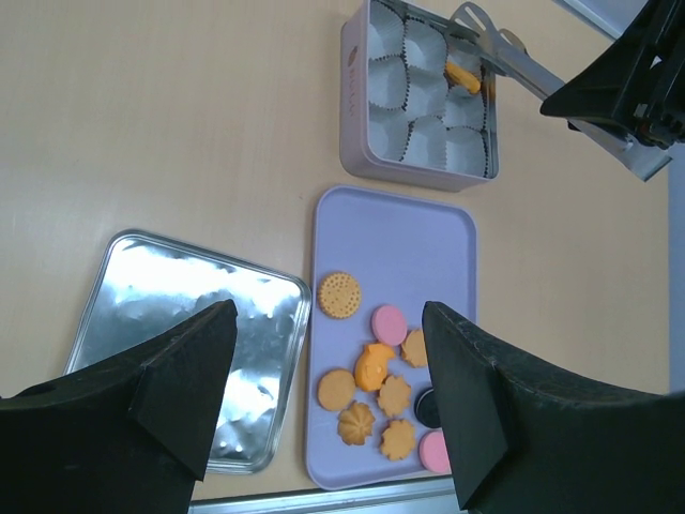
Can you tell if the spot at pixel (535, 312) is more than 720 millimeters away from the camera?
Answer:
no
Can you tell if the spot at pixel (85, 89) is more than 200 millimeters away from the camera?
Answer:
yes
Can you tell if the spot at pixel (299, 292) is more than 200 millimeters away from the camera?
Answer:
yes
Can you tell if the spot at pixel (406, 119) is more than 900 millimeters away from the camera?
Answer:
no
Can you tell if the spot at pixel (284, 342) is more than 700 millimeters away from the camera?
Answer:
no
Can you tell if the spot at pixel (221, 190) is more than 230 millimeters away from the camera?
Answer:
yes
